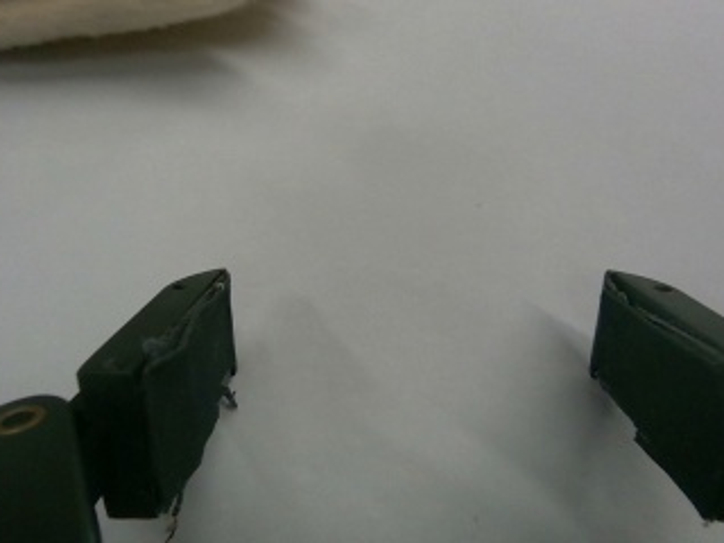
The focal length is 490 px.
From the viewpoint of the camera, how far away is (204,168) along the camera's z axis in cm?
14.3

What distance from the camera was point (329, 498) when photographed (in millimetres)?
103

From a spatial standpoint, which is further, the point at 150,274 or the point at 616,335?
the point at 150,274

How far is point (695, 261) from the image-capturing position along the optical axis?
0.14 metres

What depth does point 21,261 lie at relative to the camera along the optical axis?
0.13m

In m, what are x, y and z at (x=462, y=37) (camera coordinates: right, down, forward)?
(0.037, -0.085, 0.177)

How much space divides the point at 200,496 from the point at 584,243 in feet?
0.38

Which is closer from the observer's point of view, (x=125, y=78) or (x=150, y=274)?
(x=150, y=274)

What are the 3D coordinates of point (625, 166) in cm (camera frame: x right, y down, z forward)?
(8.2, -3.3, 15.0)

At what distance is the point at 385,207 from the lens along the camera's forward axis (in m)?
0.14

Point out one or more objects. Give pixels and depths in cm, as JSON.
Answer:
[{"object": "toy", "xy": [39, 26], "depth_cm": 16.0}]

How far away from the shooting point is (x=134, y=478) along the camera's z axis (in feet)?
0.21

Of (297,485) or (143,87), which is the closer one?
(297,485)

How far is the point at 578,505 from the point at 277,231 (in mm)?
98

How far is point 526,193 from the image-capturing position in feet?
0.48

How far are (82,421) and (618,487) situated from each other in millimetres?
105

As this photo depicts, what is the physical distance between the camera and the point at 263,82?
0.16 meters
